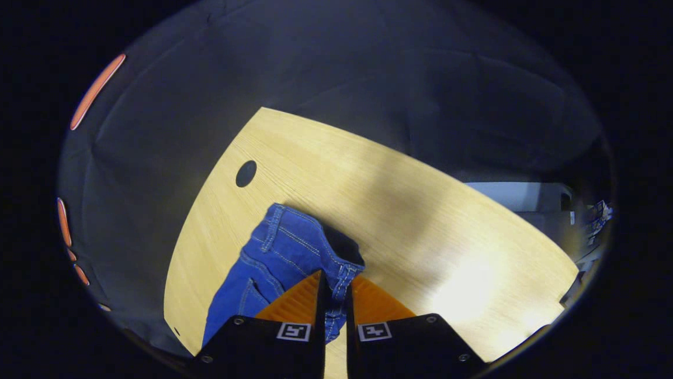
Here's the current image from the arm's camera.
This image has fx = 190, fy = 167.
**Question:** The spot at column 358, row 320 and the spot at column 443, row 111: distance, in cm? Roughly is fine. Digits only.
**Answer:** 63

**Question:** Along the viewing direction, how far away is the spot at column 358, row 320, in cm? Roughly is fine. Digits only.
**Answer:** 7

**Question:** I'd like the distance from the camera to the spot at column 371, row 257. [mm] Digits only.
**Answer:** 165

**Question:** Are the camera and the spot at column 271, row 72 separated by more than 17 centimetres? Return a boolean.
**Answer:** True

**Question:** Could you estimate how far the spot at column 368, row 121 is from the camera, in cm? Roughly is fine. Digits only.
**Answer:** 49

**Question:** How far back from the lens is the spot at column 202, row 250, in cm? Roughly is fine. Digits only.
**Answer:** 28

